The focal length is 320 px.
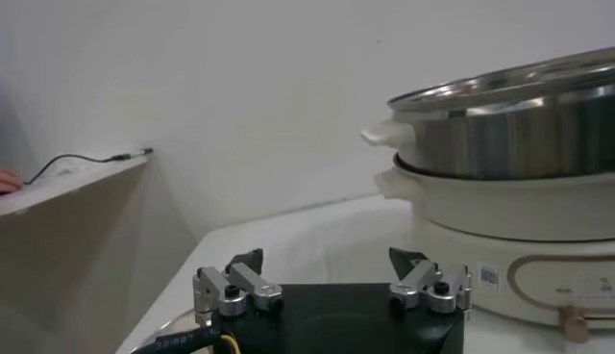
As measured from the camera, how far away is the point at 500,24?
633mm

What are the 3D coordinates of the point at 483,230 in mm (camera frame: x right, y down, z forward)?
(157, 46, 285)

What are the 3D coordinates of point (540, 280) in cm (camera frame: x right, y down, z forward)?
(19.3, 8.4, 26.2)

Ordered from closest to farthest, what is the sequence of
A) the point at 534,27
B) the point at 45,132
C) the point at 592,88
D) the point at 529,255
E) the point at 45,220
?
the point at 592,88
the point at 529,255
the point at 534,27
the point at 45,132
the point at 45,220

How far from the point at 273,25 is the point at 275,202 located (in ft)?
1.263

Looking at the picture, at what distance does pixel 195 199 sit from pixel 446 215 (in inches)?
23.75

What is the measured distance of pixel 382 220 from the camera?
59.3cm

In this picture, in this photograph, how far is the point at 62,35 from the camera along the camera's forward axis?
664mm

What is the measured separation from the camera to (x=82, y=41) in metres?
0.666

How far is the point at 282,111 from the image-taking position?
69.4cm

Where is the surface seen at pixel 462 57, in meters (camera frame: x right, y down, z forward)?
(0.317, -0.255, 0.652)

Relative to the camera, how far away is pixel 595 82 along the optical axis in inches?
8.21

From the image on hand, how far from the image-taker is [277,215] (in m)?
0.750

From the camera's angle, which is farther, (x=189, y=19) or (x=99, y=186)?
(x=99, y=186)

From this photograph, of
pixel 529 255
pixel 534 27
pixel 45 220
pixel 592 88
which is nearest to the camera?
pixel 592 88

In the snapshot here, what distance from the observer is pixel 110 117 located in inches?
27.87

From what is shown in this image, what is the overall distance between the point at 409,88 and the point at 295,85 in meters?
0.245

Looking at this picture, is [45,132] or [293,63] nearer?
[293,63]

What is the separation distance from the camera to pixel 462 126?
10.41 inches

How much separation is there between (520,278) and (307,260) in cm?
30.9

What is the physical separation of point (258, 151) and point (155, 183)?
26.3 centimetres

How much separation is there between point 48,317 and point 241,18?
938 millimetres
